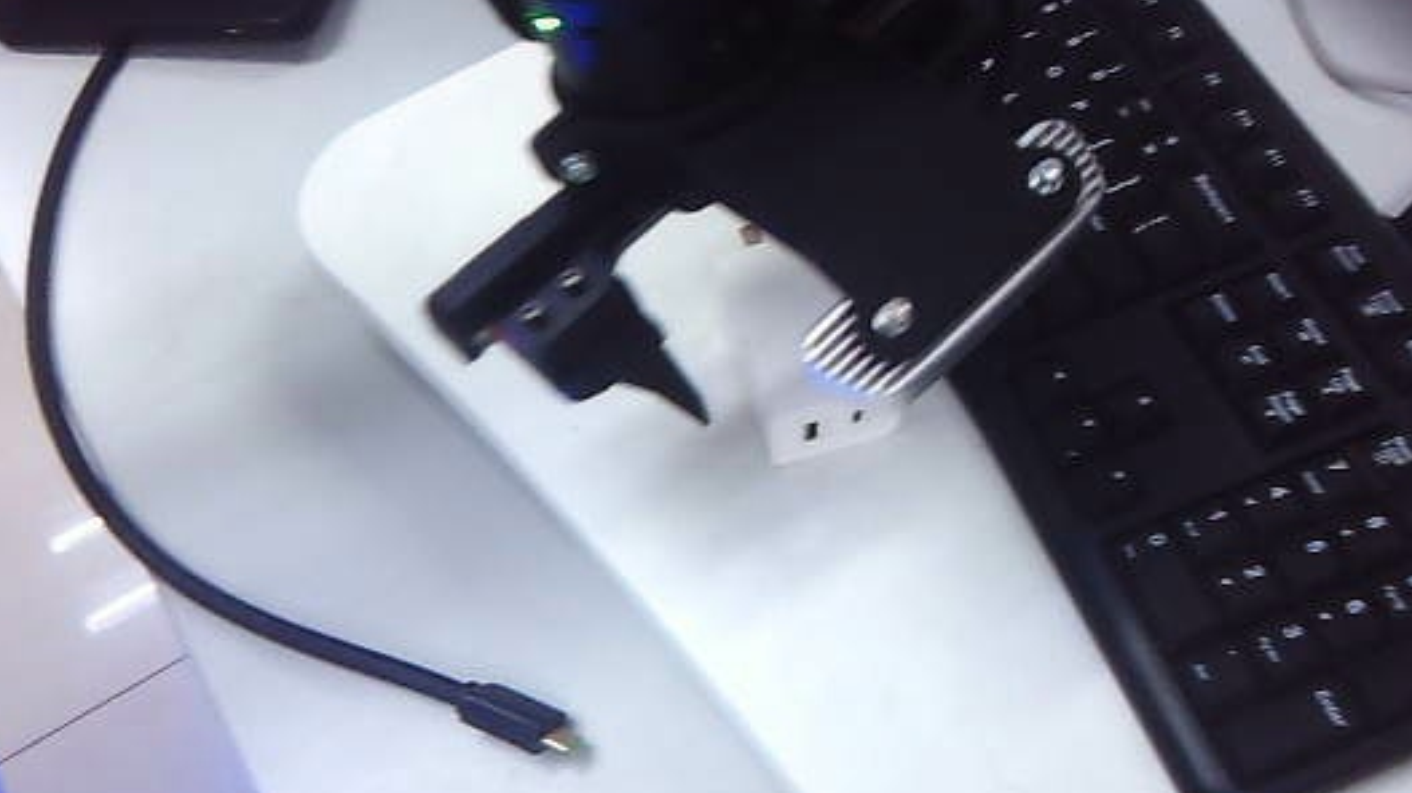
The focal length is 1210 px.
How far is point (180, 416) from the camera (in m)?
0.459
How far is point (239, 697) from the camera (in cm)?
39.9
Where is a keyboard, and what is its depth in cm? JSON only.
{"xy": [1324, 539], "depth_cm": 35.1}
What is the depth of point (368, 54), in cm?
56.4
